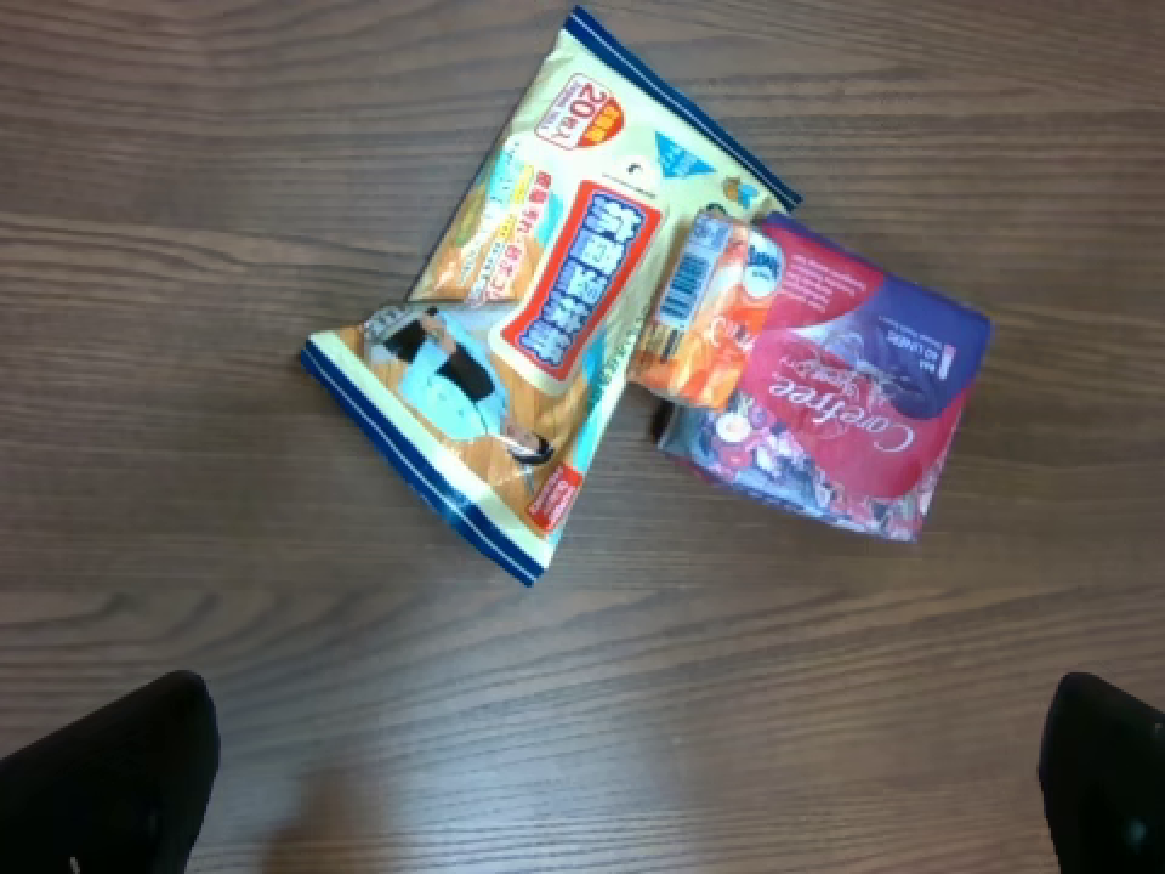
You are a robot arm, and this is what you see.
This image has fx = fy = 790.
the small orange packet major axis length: 7.5cm
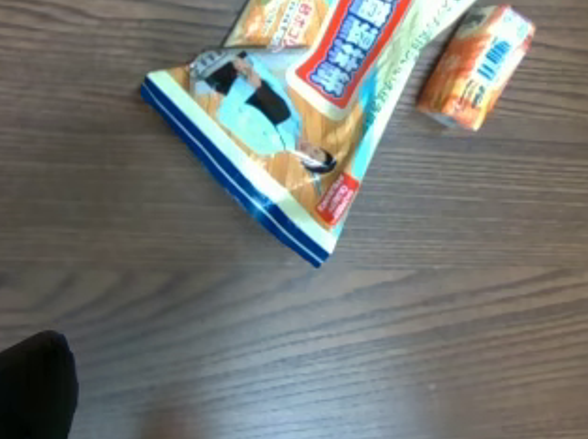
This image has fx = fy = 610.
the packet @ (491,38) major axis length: 8.0cm
